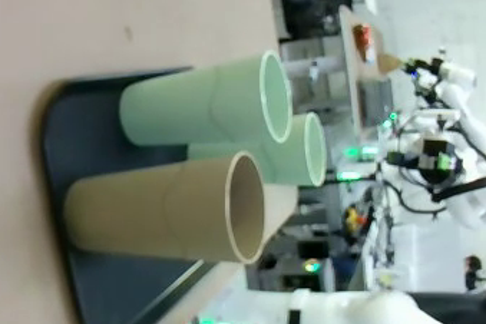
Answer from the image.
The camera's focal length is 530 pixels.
Can you estimate how wide the tan-brown cup @ column 194, row 210 actually is? Tell me briefly. -> I'd estimate 72 mm.
will need to grip the mint cup @ column 232, row 102, how wide is it
Tell me briefly. -> Probably around 71 mm.
Along its longest axis, how long is the tan-brown cup @ column 194, row 210? Tell me briefly. -> It measures roughly 169 mm.
Give the true size of the mint cup @ column 232, row 102 along its longest axis. Tell me briefly. -> I'd guess 172 mm.
Is it the mint cup @ column 232, row 102 or the tan-brown cup @ column 194, row 210 that's closer to the camera? Tell me briefly. -> The tan-brown cup, it seems.
